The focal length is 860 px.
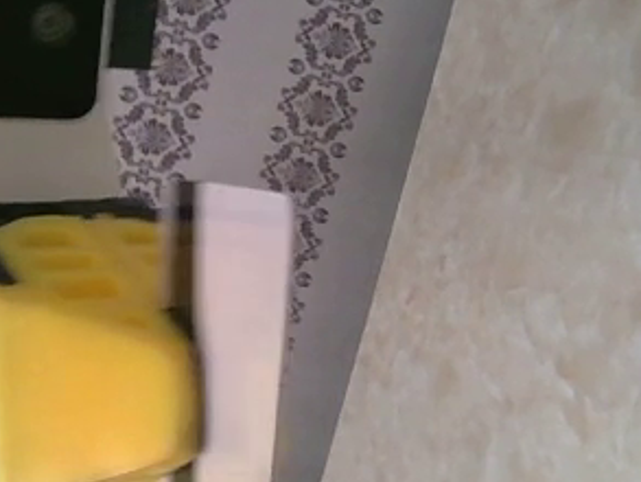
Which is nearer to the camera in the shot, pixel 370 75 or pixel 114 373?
pixel 114 373

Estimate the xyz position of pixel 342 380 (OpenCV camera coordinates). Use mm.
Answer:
(19, 128, 796)

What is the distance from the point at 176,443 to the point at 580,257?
37.8 centimetres

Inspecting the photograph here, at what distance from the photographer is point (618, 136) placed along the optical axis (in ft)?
1.487

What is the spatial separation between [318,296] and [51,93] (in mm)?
604

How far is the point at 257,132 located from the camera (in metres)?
0.744

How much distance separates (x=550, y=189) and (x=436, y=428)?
6.73 inches

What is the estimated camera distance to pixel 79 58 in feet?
0.604

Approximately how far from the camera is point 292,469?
794mm

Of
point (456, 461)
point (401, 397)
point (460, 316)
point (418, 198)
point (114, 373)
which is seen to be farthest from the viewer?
point (418, 198)

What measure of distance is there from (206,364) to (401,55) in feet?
2.235

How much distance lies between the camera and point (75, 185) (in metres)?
0.194

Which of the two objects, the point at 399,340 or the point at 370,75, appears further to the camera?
the point at 370,75

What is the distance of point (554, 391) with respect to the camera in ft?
1.481

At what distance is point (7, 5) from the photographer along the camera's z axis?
17.3cm

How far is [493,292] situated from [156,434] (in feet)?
1.444

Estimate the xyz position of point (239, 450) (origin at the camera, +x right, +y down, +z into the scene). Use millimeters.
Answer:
(-11, 27, 111)

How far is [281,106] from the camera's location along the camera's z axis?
29.39 inches

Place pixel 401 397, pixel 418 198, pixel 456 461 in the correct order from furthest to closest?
pixel 418 198, pixel 401 397, pixel 456 461

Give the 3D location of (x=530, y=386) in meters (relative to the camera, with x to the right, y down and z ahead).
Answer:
(0.113, 0.079, 0.474)

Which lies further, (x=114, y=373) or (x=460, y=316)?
(x=460, y=316)

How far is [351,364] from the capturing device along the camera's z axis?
797mm

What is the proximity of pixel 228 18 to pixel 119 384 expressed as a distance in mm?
644
